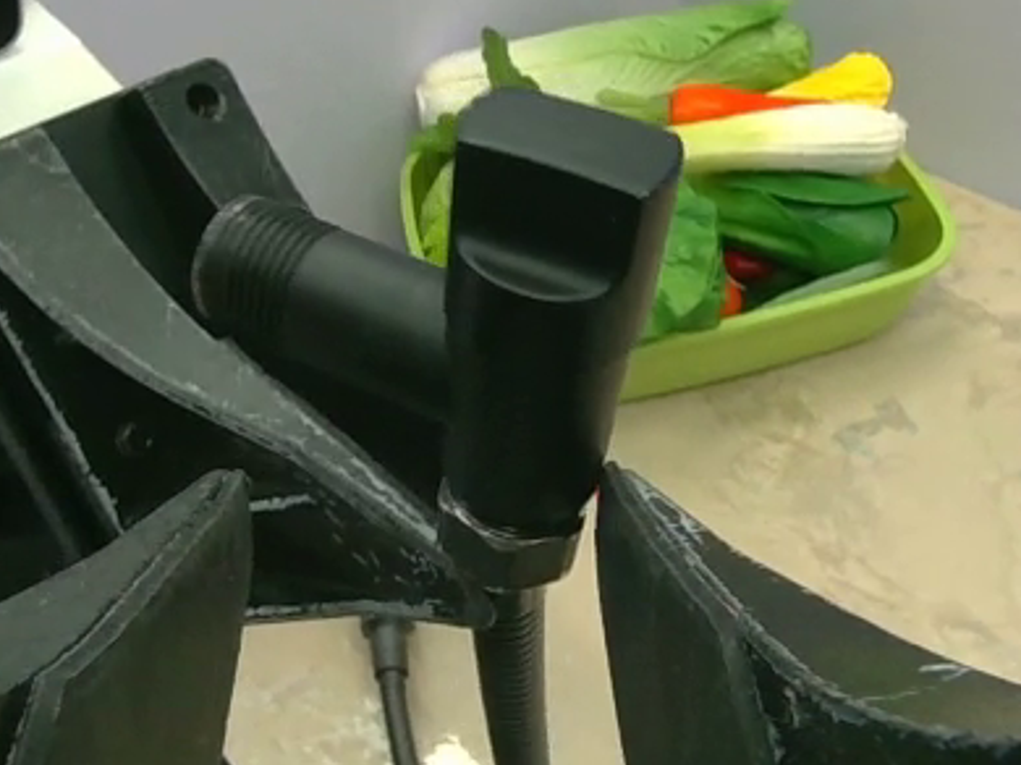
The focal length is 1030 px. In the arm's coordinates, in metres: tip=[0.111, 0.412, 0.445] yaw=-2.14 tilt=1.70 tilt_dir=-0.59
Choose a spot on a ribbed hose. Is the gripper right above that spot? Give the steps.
Ribbed hose: at (514, 645)
Spot straight below the gripper: (422, 517)
Offset right in the picture: about 0.011 m
Offset up in the picture: about -0.004 m
Picture right, in the arm's axes = (cos(yaw), sin(yaw)) = (cos(-2.14), sin(-2.14)) = (-0.539, -0.842)
Picture up, in the arm's axes = (-sin(yaw), cos(yaw)) = (0.842, -0.539)
Move = offset right * picture right + offset up * picture up = 0.011 * (-0.539, -0.842) + (-0.004) * (0.842, -0.539) = (-0.009, -0.007) m
Goal = tip + move = (0.111, 0.412) + (-0.009, -0.007) = (0.102, 0.405) m
Length of the move = sqrt((-0.009)^2 + (-0.007)^2) = 0.011 m
Lined up (within 0.02 m)? 0.011 < 0.02, so yes
